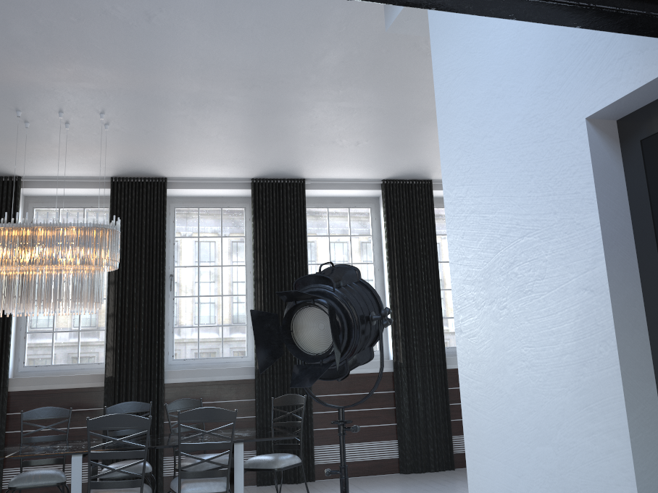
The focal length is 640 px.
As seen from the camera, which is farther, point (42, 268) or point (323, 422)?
point (323, 422)

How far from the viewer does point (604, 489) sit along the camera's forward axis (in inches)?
73.0

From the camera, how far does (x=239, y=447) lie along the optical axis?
15.7ft

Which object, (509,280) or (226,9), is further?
(226,9)

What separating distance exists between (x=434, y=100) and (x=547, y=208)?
337cm

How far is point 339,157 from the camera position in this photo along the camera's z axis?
22.0ft

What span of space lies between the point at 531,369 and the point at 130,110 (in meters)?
4.12

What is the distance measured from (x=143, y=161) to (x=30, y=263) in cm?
196

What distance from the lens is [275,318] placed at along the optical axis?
2174 millimetres

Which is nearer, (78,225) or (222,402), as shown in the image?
(78,225)

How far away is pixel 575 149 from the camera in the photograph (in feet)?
6.43

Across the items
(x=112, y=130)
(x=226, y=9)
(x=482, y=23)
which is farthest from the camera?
(x=112, y=130)

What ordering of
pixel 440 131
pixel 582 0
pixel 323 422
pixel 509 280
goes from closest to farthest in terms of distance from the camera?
pixel 582 0 → pixel 509 280 → pixel 440 131 → pixel 323 422

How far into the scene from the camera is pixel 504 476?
7.76ft

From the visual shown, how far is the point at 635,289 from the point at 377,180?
5.86 m

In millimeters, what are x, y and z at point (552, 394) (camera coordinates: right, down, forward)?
(721, 476, 2082)

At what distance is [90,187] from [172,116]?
2.15m

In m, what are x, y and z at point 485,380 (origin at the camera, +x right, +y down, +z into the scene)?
(0.60, 0.52, 2.49)

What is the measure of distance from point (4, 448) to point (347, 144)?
3.89m

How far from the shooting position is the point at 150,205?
7093 mm

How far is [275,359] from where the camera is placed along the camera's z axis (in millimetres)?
2157

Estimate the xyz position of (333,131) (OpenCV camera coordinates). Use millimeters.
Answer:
(44, -1070, 5916)

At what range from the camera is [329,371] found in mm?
2220
